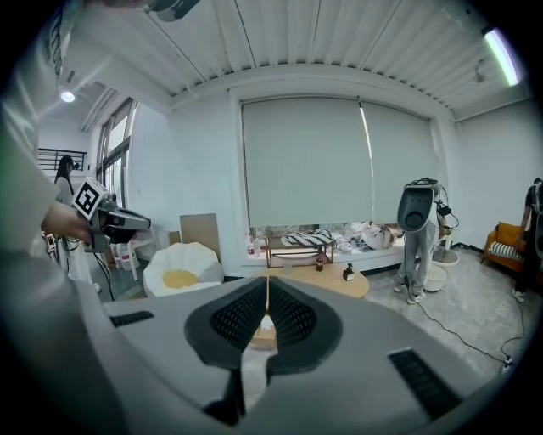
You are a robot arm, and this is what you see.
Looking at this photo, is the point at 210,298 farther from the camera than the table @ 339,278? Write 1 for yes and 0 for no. 0
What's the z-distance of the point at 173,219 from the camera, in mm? It's 1664 millimeters away.
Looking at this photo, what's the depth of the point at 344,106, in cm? Roughly 133.5 centimeters.
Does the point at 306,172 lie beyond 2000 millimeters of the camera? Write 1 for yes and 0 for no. 0
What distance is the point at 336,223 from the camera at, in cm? 160.0 centimeters or so.
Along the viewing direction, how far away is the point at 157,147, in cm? It's 152.6 centimeters away.
